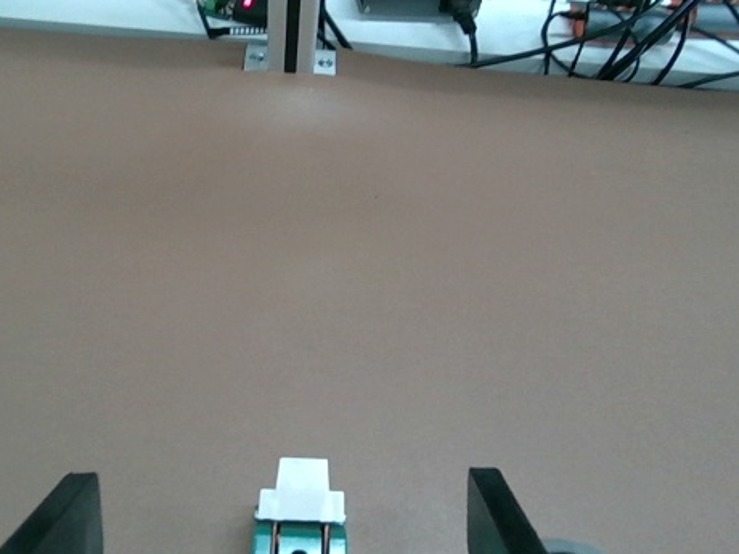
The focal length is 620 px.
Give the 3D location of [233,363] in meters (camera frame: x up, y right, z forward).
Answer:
(-0.050, -0.079, 0.358)

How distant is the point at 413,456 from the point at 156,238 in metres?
0.212

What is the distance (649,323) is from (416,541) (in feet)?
0.703

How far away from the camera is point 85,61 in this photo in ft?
1.607

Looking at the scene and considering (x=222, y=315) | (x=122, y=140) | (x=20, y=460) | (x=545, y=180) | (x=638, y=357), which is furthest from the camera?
(x=545, y=180)

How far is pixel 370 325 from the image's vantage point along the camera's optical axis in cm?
38.7

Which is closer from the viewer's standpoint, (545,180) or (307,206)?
(307,206)

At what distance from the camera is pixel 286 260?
405mm

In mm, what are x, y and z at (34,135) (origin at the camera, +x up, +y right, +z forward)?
(104, -247, 437)

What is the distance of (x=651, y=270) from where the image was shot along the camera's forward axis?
44.7cm

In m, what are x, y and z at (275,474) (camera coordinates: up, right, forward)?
(-0.103, -0.049, 0.327)

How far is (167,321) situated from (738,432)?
34.3cm

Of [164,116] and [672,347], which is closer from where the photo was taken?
[672,347]

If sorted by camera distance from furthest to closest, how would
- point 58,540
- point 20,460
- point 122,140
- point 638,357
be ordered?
point 122,140, point 638,357, point 20,460, point 58,540

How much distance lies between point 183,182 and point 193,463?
0.658ft

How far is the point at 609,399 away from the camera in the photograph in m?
0.383

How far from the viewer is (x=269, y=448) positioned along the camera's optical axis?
33.4cm

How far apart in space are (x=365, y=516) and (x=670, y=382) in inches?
8.19

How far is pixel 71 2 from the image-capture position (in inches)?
21.28

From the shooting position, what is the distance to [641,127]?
1.771 ft

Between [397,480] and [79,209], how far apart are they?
0.269m

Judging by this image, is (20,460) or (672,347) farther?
(672,347)

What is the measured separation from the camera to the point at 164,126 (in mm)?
461
